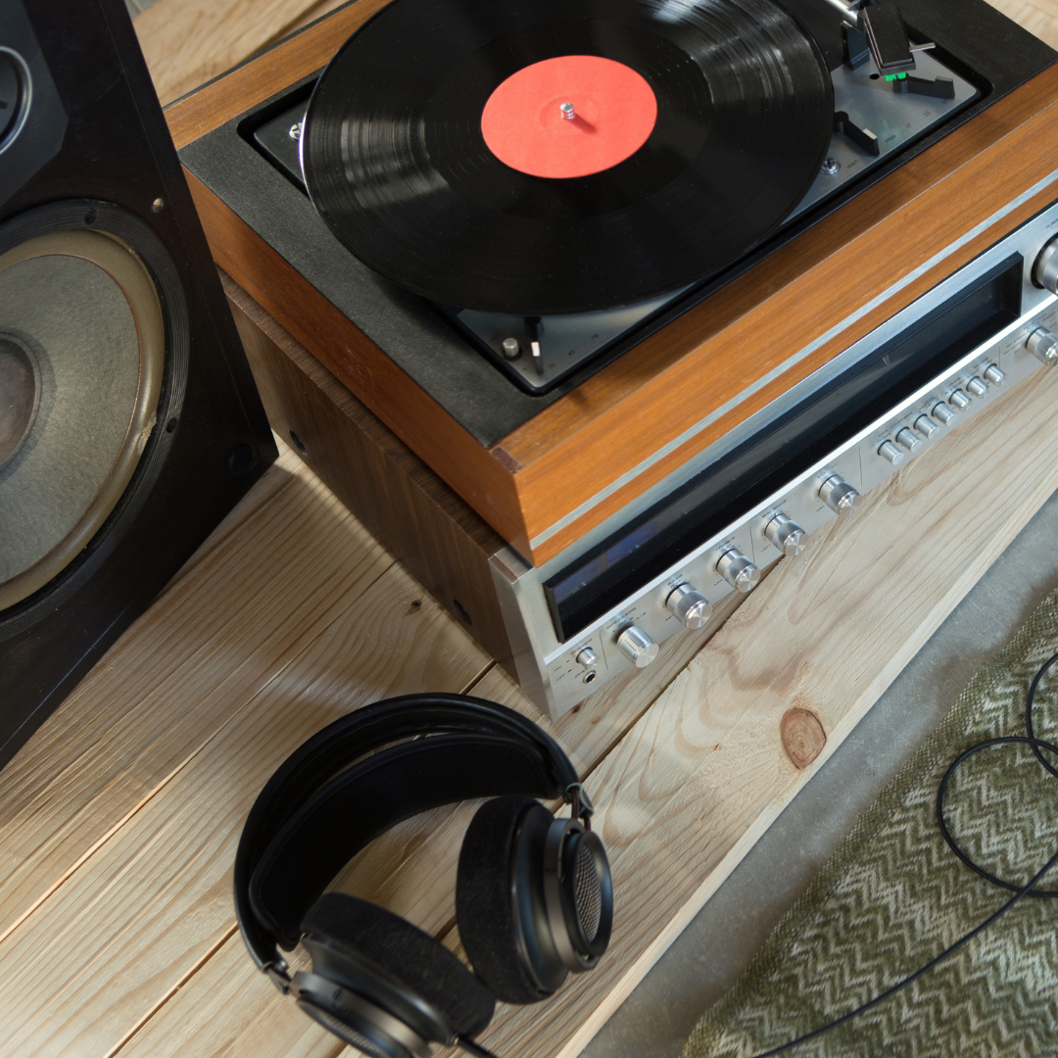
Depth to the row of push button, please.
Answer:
approx. 112.5 cm
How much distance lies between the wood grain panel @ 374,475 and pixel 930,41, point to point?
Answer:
approx. 40.6 cm
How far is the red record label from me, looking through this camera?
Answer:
approx. 98.5 cm
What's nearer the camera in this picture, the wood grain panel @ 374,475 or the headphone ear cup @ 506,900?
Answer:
the headphone ear cup
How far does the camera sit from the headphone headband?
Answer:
approx. 105.8 cm
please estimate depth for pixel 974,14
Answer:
approx. 105.4 cm
